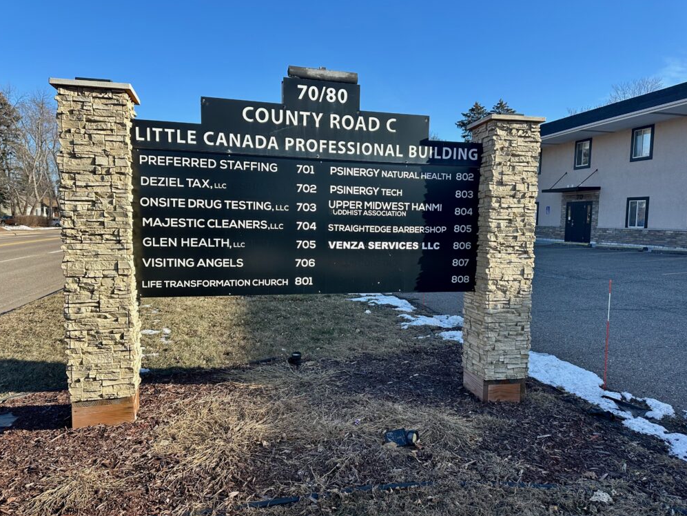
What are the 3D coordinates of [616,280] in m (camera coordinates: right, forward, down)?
(7.87, 12.81, 0.65)

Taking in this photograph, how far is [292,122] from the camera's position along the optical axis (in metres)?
3.99

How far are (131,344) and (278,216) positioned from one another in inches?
63.8

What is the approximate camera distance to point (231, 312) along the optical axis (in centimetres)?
833

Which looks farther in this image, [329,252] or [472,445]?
[329,252]

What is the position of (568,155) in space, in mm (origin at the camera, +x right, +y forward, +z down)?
(14462, 28662, -6586)

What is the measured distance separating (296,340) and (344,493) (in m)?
3.74

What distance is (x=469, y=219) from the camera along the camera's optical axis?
14.5 feet

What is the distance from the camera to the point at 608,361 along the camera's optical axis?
5.62 m

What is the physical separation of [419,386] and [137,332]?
2758 millimetres

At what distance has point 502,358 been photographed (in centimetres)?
418

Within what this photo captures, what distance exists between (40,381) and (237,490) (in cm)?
324

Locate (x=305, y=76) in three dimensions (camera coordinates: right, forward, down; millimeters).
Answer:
(-338, 3991, -1617)

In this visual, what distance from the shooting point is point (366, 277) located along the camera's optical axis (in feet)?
14.1

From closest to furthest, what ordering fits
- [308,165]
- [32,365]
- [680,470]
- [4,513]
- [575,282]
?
[4,513] → [680,470] → [308,165] → [32,365] → [575,282]

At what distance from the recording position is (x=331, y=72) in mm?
4054

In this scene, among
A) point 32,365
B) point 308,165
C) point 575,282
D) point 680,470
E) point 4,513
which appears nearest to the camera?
point 4,513

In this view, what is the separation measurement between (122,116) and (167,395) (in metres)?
2.55

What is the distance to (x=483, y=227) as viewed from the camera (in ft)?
14.0

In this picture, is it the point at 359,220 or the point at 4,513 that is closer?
the point at 4,513

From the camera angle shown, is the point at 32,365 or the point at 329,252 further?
the point at 32,365

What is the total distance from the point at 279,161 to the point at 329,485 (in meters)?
2.64

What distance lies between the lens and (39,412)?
3.91 meters
